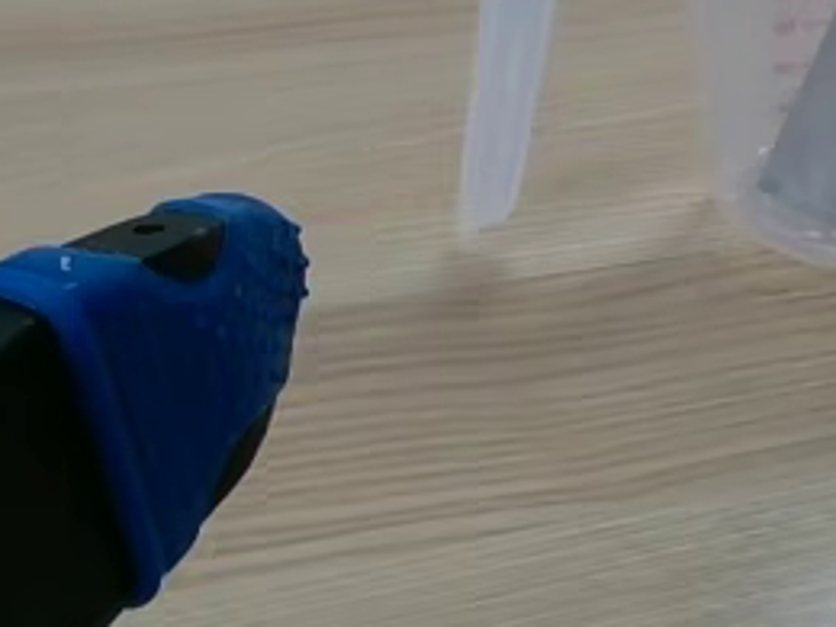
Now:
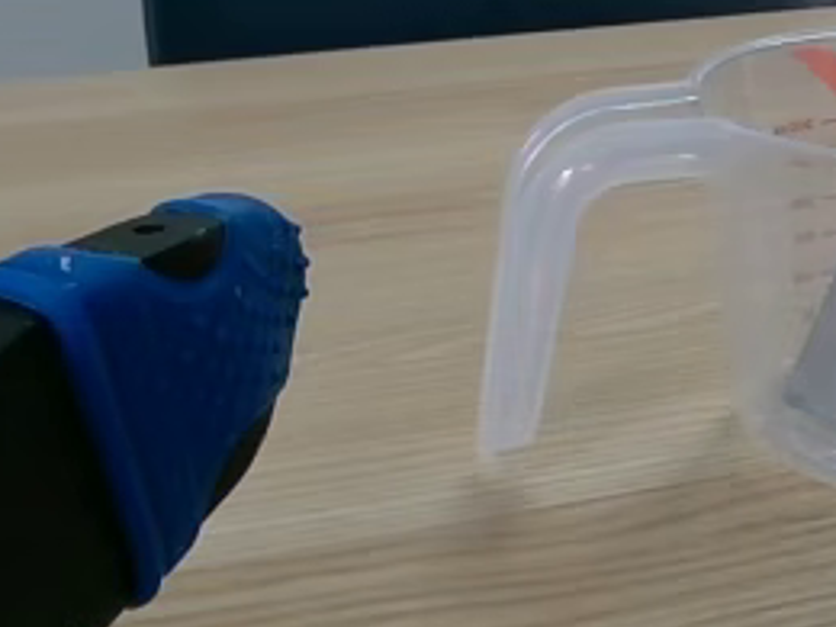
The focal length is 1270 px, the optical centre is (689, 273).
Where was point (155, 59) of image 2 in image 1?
out of view
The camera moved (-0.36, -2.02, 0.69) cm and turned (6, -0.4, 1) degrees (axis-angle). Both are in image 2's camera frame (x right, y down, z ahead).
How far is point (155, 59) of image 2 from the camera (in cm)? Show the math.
In image 1: out of view, so can't triangulate
Estimated depth ≈ 69.0 cm
